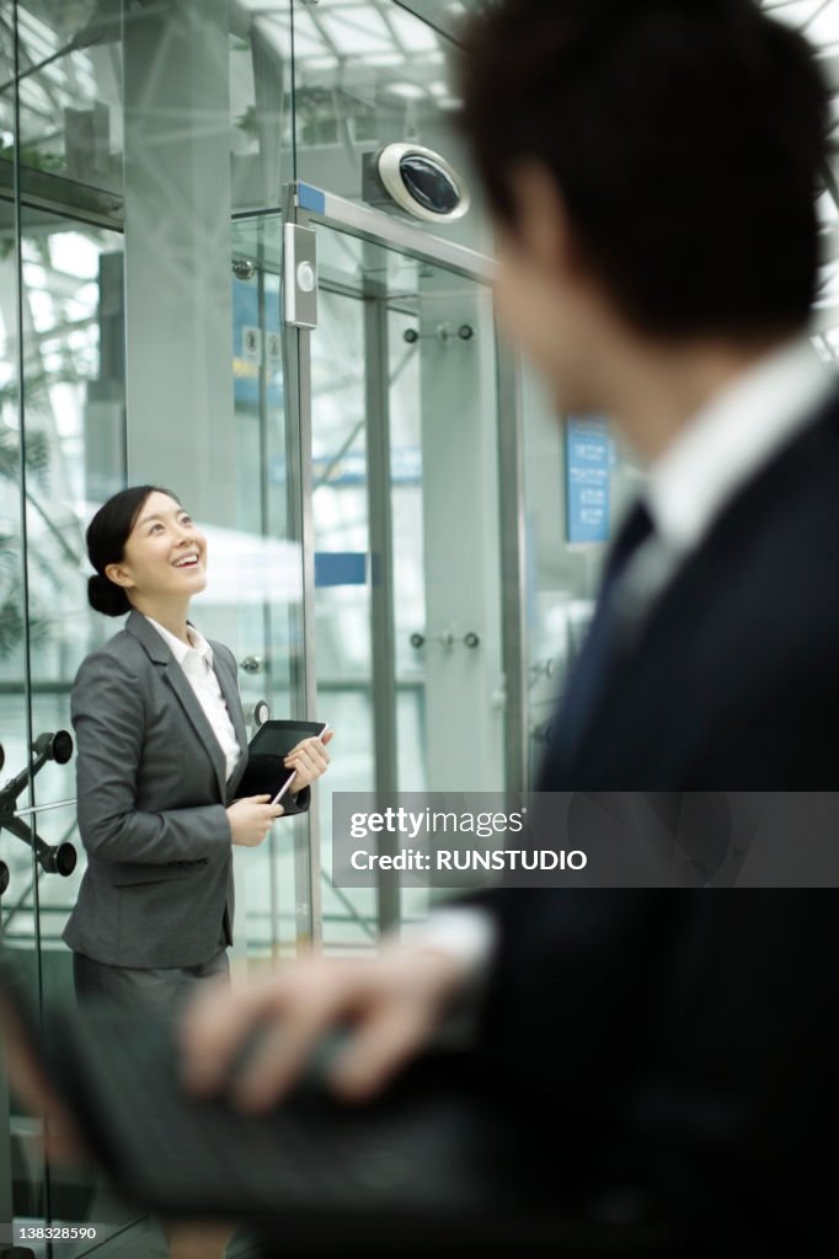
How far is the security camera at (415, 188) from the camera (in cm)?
366.8
